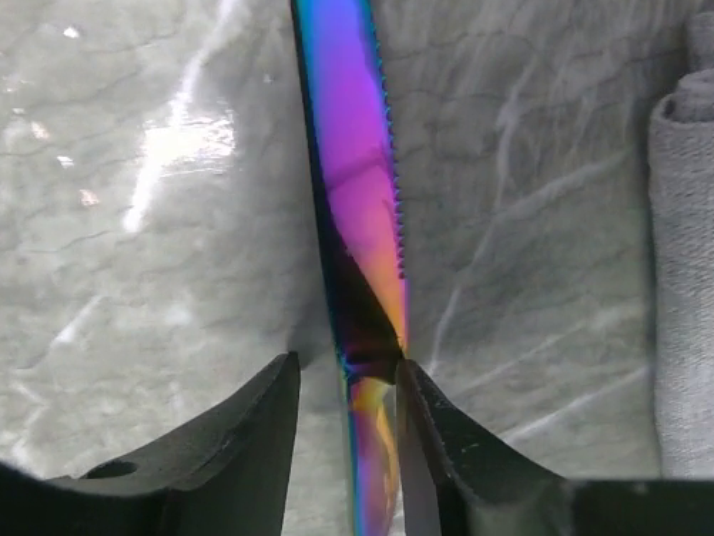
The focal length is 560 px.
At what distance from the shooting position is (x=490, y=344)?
0.150 m

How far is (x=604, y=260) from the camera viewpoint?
0.437 ft

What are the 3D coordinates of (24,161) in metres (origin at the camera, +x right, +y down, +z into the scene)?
(-0.069, -0.022, 0.118)

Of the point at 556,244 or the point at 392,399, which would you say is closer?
the point at 556,244

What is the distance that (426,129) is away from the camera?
4.48 inches

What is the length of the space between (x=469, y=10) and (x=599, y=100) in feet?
0.105

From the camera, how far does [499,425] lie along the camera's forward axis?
0.171 m

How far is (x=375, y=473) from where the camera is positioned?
172 mm

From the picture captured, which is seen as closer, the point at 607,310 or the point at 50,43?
the point at 50,43

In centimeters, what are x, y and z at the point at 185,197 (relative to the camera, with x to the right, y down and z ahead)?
(-3.7, -1.5, 12.3)

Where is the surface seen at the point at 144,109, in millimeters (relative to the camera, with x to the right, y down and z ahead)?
(-41, -31, 111)

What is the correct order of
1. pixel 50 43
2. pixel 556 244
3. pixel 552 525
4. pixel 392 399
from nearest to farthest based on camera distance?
1. pixel 552 525
2. pixel 50 43
3. pixel 556 244
4. pixel 392 399

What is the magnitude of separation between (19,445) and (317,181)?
0.137 m

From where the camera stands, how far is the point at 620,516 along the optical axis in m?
0.031

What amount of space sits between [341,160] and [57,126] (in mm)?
57

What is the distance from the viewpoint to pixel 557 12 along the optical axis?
0.331 ft

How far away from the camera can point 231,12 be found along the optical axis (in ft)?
0.332

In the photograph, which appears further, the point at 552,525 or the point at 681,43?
the point at 681,43

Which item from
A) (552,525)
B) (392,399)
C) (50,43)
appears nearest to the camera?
(552,525)

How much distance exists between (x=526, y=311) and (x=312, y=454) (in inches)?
3.33

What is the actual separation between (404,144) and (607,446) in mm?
128

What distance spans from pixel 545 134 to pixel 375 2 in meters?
0.043

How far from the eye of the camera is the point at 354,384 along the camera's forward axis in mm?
148
